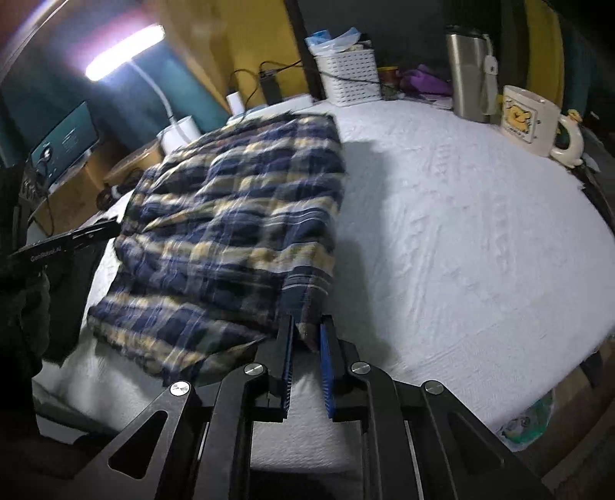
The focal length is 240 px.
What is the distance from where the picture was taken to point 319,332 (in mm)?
115

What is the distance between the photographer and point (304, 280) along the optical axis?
0.12m

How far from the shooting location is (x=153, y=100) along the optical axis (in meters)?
0.36

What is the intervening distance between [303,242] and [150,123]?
0.57 metres

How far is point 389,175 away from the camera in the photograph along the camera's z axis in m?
0.21

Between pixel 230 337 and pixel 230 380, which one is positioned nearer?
pixel 230 380

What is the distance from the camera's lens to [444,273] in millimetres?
137

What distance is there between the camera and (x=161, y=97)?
34.5 centimetres

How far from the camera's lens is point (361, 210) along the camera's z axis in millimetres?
191

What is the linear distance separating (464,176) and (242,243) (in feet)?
0.70

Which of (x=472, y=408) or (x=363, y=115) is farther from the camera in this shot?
(x=363, y=115)

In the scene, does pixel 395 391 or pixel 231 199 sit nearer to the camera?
pixel 395 391

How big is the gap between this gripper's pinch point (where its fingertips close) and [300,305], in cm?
2.0

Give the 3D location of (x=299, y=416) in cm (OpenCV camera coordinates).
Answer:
(-0.3, 8.2, 10.8)

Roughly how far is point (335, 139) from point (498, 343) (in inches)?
8.31

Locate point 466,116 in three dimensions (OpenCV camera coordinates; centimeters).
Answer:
(25.7, -23.4, 25.6)

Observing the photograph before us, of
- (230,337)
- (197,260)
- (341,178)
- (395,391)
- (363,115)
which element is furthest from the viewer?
(363,115)

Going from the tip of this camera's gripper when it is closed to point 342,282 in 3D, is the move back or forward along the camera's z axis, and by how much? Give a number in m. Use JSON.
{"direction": "forward", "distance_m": 0.025}

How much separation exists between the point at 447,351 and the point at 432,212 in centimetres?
11.1

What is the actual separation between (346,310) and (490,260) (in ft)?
0.36

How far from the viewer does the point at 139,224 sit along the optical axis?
0.669 ft

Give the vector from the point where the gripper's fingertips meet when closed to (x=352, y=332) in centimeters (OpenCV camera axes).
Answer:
(2.7, 0.3, 0.2)

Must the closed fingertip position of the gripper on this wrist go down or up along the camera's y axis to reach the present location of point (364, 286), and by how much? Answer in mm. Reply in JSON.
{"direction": "up", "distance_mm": 22}

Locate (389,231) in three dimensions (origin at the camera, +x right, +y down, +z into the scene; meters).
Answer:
(0.064, -0.024, 0.170)

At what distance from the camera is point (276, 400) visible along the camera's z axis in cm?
6.7

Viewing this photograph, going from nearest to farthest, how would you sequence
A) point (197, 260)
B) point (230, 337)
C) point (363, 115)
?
point (230, 337) → point (197, 260) → point (363, 115)

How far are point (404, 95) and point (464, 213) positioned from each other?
0.35 meters
